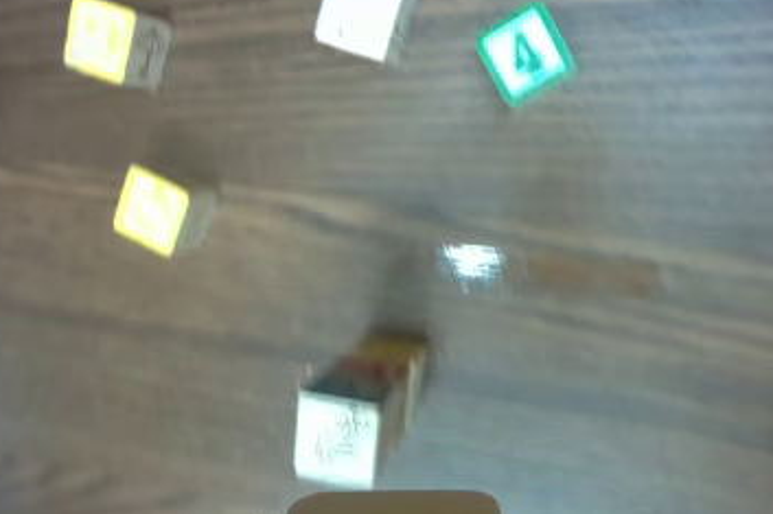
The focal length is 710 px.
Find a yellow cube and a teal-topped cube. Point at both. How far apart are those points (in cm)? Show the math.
Yellow cube: at (163, 217), depth ≈ 31.0 cm
Teal-topped cube: at (522, 49), depth ≈ 26.6 cm
Difference across the image ≈ 16.1 cm
Depth difference = 31.0 − 26.6 = 4.4 cm
Distance = √(difference across the image² + depth difference²) = √(16.1² + 4.4²) = 16.7 cm
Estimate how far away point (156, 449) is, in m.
0.38
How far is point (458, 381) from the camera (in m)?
0.33
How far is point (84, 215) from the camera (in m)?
0.35
